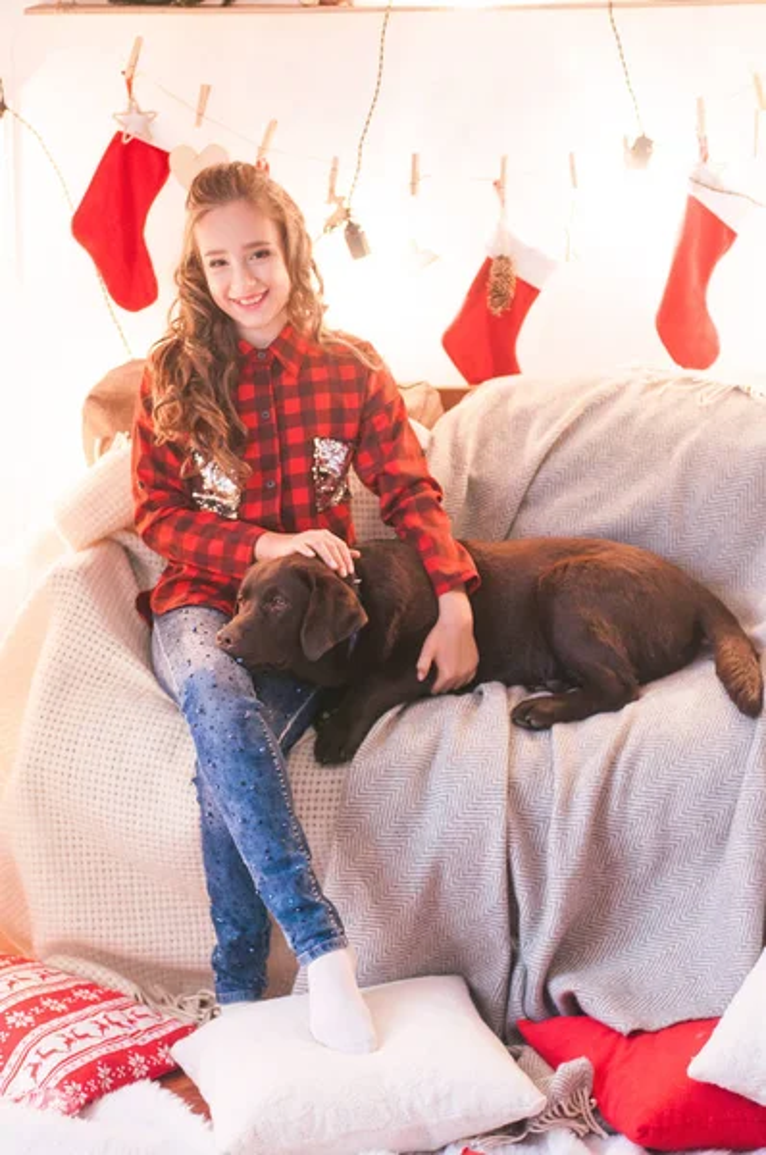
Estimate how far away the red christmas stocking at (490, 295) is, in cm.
336.9
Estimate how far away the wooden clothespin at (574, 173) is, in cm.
339.0
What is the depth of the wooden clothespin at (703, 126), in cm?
327.9
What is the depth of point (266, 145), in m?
3.32
